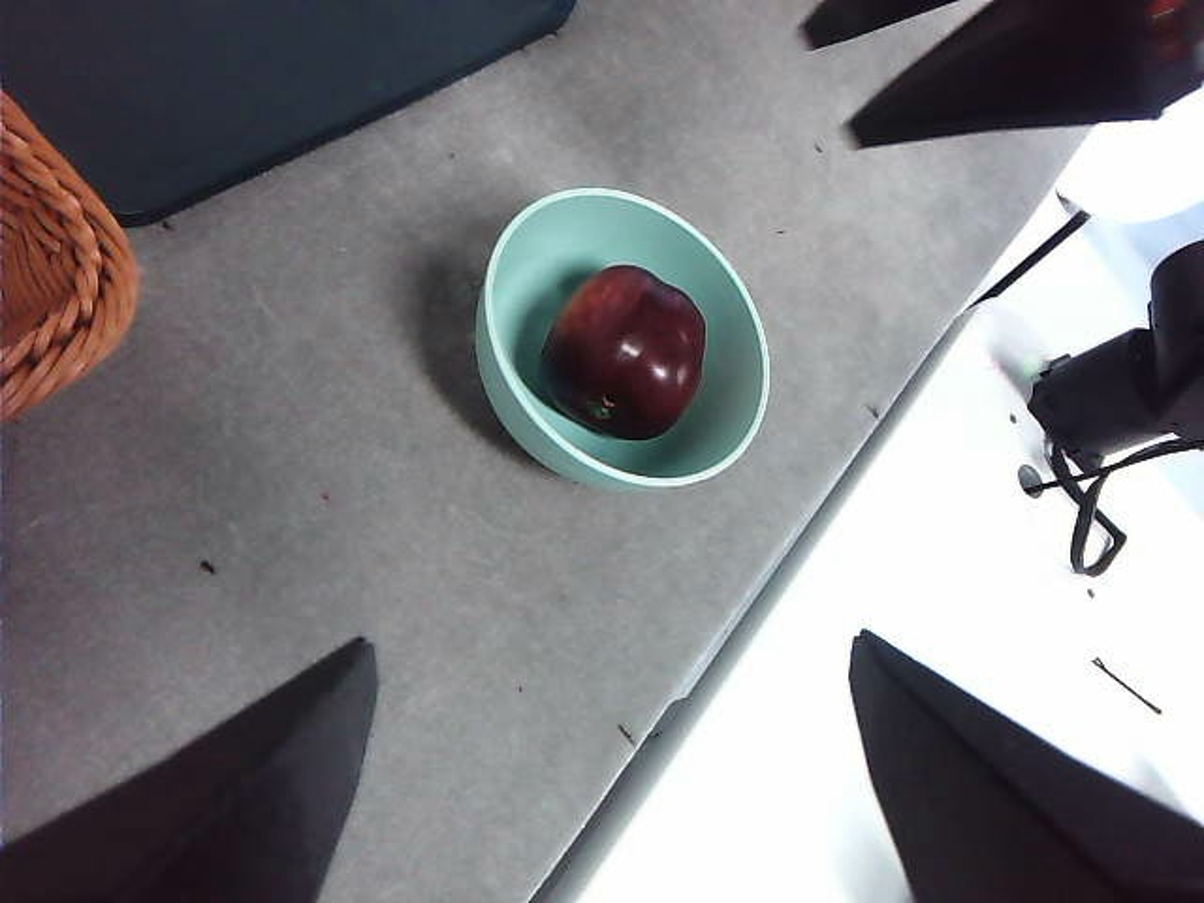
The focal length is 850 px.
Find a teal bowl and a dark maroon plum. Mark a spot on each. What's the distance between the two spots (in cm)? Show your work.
Teal bowl: at (584, 230), depth ≈ 34.7 cm
Dark maroon plum: at (625, 347), depth ≈ 31.5 cm
Offset across the image ≈ 5.4 cm
Depth offset = 34.7 - 31.5 = 3.2 cm
Total distance = sqrt(offset across the image^2 + depth offset^2) = sqrt(5.4^2 + 3.2^2) = 6.3 cm
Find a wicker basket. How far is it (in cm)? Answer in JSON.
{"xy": [68, 271], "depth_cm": 22.6}
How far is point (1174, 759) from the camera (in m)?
0.461
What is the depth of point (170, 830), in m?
0.076
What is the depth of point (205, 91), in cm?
32.0
